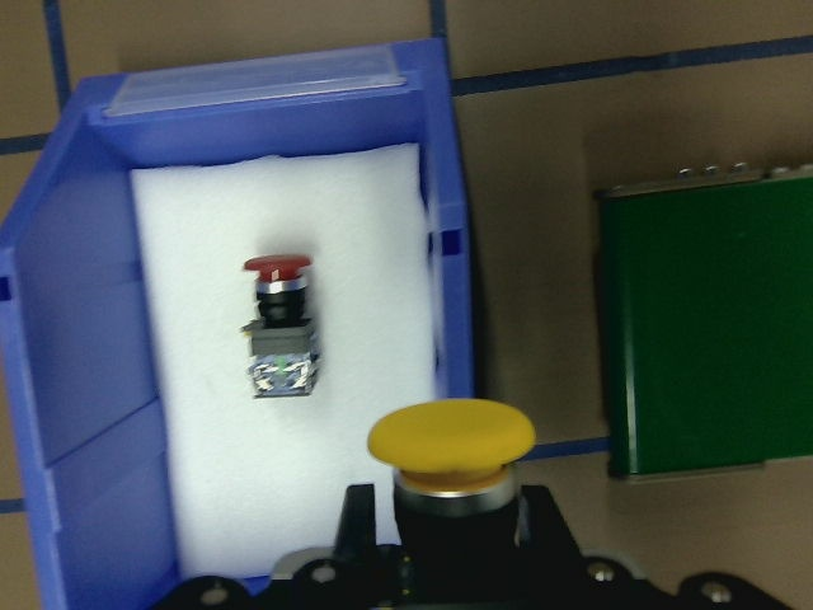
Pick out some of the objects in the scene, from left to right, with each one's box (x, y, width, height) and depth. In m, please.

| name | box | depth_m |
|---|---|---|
| blue plastic bin | [0, 41, 473, 569] | 0.290 |
| white foam sheet | [132, 145, 302, 432] | 0.369 |
| red push button | [244, 254, 67, 29] | 0.320 |
| green metal box | [600, 166, 213, 311] | 0.313 |

